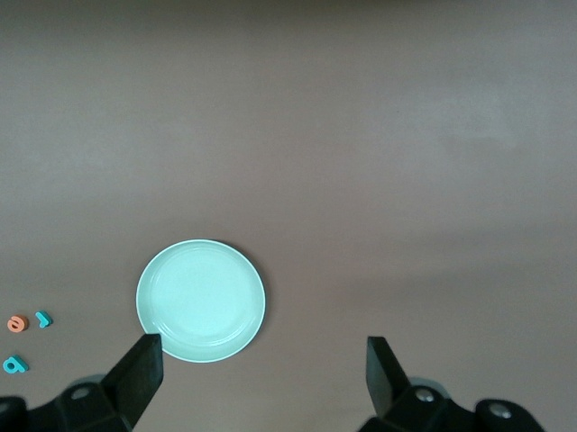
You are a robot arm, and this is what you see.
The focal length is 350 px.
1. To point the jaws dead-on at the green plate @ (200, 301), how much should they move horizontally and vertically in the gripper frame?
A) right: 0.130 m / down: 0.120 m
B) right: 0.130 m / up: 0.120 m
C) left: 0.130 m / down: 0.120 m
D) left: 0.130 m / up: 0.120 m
C)
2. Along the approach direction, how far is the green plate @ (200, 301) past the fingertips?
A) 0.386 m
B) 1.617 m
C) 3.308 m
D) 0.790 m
A)
